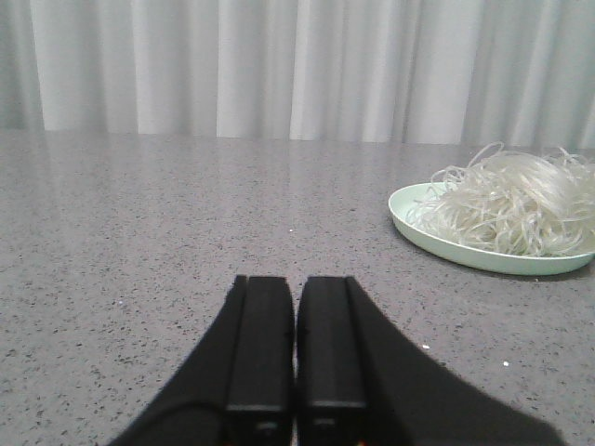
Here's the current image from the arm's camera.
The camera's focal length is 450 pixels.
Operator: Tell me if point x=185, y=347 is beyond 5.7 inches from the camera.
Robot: yes
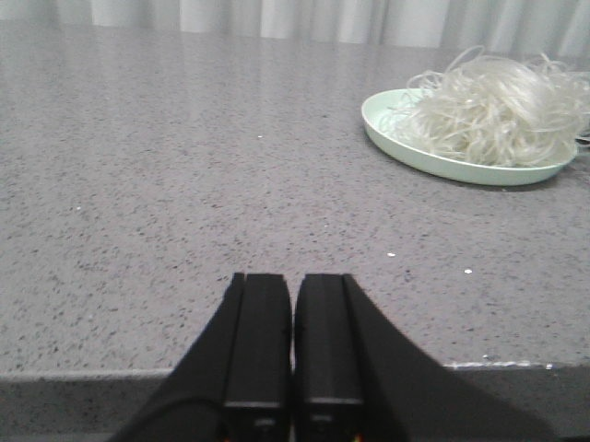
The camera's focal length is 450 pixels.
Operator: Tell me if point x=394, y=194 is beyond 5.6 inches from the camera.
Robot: yes
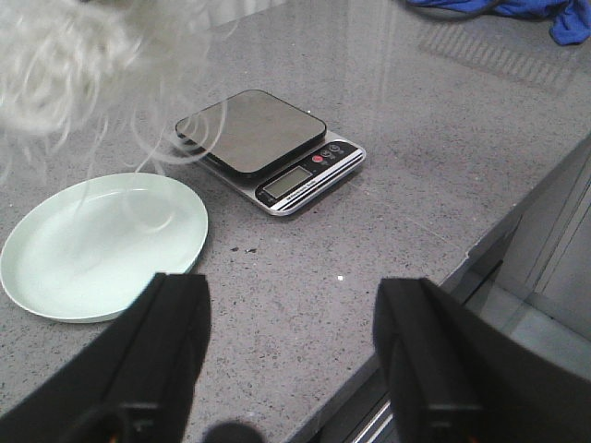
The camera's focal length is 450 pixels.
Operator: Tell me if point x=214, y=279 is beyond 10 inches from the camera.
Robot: yes
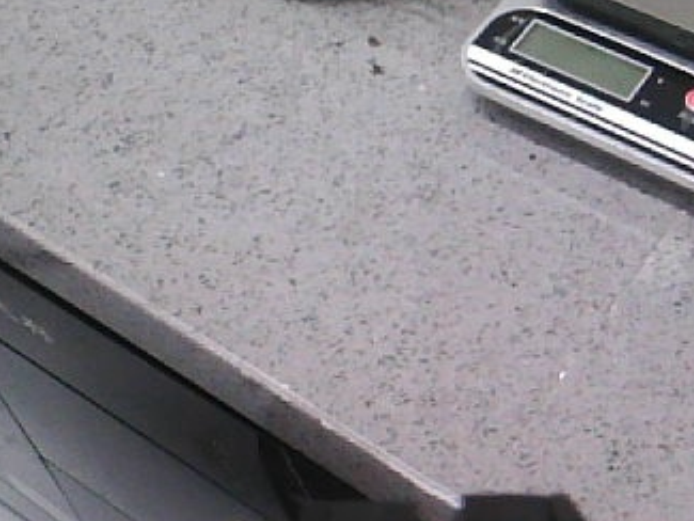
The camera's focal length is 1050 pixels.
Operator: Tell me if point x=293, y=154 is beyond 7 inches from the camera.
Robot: yes
